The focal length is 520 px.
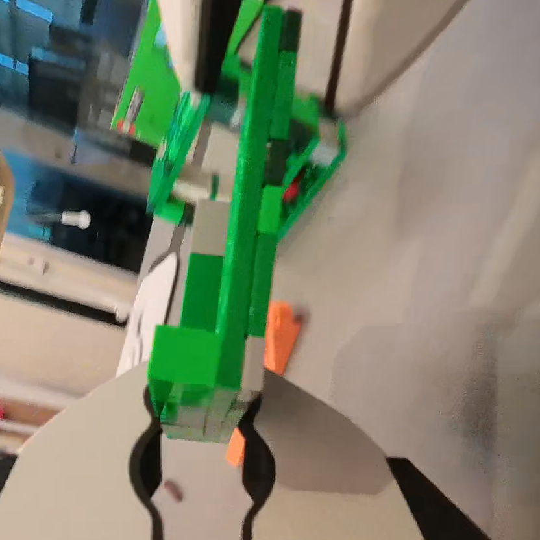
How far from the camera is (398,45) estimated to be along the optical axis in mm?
100

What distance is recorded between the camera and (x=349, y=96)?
4.03 inches

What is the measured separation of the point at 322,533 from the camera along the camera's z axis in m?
0.07

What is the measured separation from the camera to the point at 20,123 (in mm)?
3820

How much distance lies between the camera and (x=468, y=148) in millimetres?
167

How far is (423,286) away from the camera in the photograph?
0.16 metres

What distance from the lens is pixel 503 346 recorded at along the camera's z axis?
12.5 cm

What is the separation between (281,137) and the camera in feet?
0.30

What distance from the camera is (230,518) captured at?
0.686 ft
